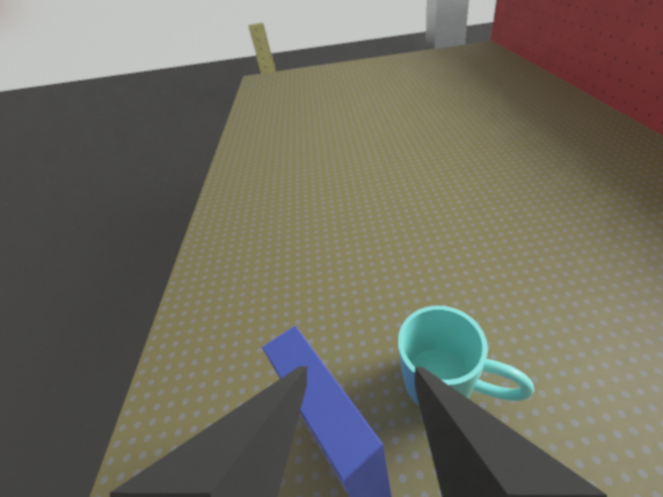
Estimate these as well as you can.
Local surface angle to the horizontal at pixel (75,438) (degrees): 0
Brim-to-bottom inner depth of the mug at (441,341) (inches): 2.6
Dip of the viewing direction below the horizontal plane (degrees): 43
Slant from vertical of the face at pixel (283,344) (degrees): 90
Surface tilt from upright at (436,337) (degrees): 4
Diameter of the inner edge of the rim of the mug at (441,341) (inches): 2.6
